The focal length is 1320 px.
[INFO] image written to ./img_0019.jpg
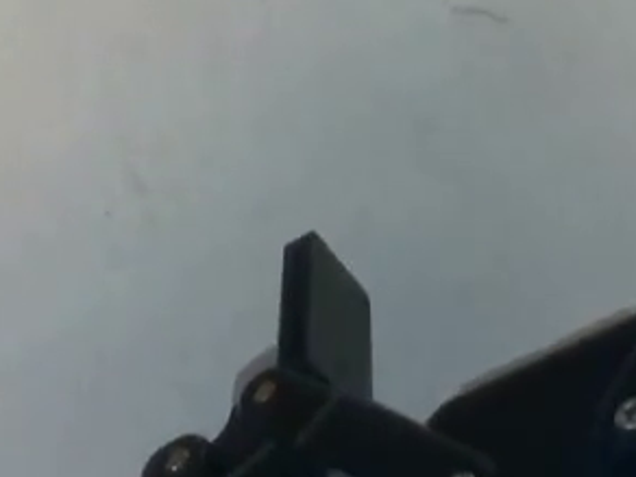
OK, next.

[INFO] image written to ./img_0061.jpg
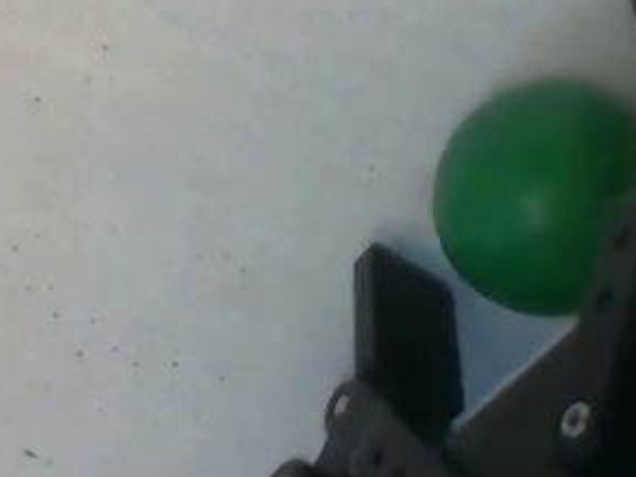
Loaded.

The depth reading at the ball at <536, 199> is 9in.
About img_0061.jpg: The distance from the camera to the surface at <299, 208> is 11in.
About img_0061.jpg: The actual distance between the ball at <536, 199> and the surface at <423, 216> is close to 2in.
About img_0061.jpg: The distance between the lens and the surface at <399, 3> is 10in.
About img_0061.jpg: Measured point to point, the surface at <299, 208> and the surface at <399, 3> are 2in apart.
